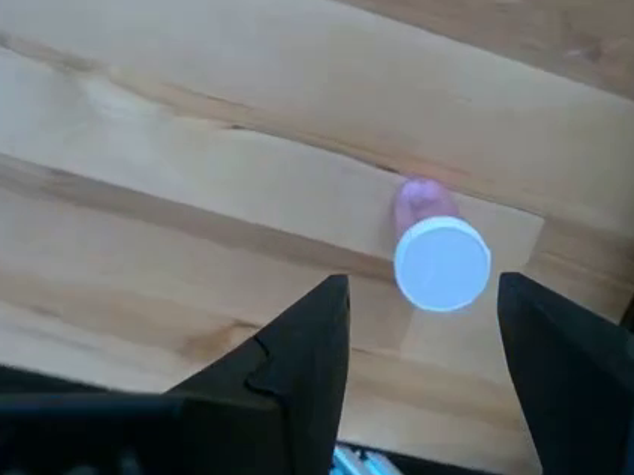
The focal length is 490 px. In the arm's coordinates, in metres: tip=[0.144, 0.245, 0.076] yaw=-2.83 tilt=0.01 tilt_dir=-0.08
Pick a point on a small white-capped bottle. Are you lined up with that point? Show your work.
Small white-capped bottle: pixel (443, 260)
Where the gripper would land: (427, 256)
Offset right in the image: about 0.005 m
Offset up in the image: about -0.002 m
Image right, in the arm's axes = (cos(yaw), sin(yaw)) = (cos(-2.83), sin(-2.83)) = (-0.952, -0.307)
Image up, in the arm's axes = (-sin(yaw), cos(yaw)) = (0.307, -0.952)
Move = offset right * image right + offset up * image up = 0.005 * (-0.952, -0.307) + (-0.002) * (0.307, -0.952) = (-0.005, 0.000) m
New position = tip + move = (0.144, 0.245) + (-0.005, 0.000) = (0.139, 0.245) m
Distance to move = sqrt((-0.005)^2 + 0.000^2) = 0.005 m
Lined up (within 0.02 m)? 0.005 < 0.02, so yes
